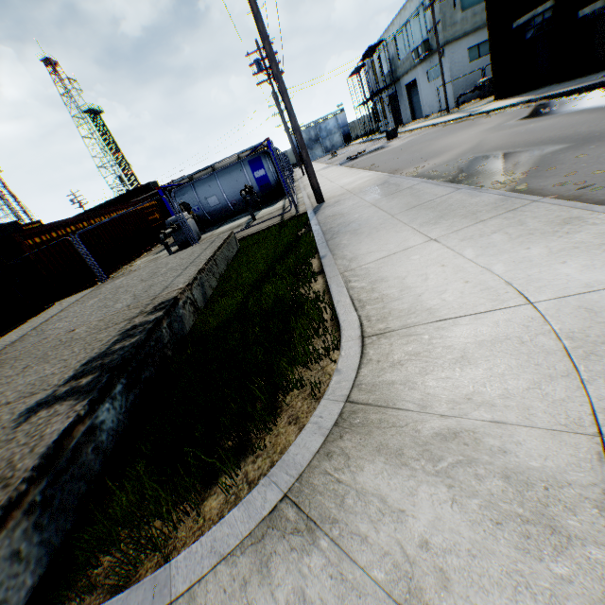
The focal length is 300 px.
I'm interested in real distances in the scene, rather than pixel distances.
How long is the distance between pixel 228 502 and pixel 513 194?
17.0 feet

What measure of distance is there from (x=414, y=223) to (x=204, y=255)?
445 cm

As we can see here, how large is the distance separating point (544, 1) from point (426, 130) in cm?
818

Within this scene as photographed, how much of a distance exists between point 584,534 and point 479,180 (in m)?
6.78

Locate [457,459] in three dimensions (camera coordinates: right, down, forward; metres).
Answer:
(0.80, 0.81, 1.56)

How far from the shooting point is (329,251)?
532 cm

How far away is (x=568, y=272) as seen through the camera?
8.14 feet

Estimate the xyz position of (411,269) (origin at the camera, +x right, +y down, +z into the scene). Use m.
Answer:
(1.29, -0.38, 3.56)

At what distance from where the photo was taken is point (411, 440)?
174cm

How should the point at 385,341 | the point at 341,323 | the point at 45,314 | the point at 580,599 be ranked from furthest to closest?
the point at 45,314, the point at 341,323, the point at 385,341, the point at 580,599

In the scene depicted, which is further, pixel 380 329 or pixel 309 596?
pixel 380 329

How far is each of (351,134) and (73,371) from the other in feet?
214

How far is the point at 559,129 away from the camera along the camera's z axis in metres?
7.57

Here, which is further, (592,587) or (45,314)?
(45,314)

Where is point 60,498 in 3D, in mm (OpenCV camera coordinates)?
(-1708, 1387, 2139)

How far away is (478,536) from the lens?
127cm

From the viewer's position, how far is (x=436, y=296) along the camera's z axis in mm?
2902

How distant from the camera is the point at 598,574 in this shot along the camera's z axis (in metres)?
1.06

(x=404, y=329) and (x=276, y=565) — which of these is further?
(x=404, y=329)

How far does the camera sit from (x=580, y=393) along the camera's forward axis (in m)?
1.61

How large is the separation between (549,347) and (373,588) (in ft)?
5.60

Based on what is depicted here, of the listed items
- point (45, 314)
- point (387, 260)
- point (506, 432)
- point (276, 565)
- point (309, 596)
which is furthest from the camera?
point (45, 314)

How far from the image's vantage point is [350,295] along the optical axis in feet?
11.8
